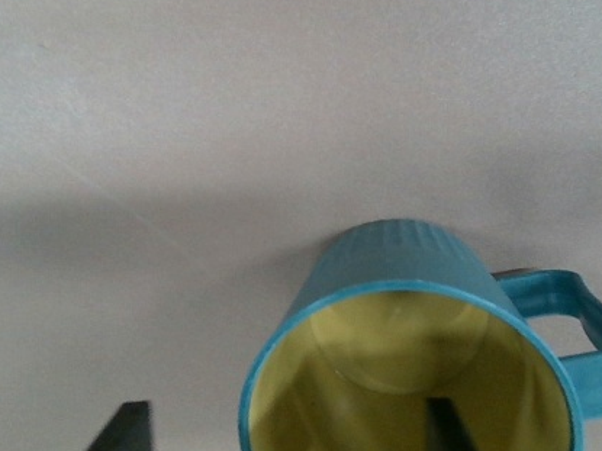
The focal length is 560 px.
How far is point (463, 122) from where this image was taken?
209 millimetres

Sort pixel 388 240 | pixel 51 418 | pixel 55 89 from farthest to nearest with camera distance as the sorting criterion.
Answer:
1. pixel 51 418
2. pixel 55 89
3. pixel 388 240

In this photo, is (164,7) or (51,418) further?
(51,418)

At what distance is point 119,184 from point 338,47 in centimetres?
10.5

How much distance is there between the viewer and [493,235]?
21.4 centimetres

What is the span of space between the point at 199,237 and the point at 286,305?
1.79 inches

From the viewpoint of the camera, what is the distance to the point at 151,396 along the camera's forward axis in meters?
0.251

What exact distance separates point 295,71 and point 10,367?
0.184 metres

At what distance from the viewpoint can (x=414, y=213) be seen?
218mm

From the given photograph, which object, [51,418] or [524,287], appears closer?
[524,287]

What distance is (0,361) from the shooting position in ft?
0.851

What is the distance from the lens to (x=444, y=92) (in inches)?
8.19

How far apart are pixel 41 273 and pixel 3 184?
4.1cm

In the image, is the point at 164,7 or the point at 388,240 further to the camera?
the point at 164,7

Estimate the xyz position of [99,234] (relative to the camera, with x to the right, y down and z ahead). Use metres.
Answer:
(-0.084, 0.004, 0.239)

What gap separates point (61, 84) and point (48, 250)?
2.76 inches

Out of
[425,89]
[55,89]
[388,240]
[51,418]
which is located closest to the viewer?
[388,240]

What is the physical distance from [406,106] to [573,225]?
0.078 m

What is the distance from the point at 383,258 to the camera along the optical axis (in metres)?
0.165

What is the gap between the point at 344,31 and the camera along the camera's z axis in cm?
20.9

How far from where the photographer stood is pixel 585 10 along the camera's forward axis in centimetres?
19.5

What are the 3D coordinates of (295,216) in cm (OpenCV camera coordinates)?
(-0.2, -0.4, 22.6)

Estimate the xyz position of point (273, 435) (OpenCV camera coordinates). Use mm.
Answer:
(-8, 59, 160)
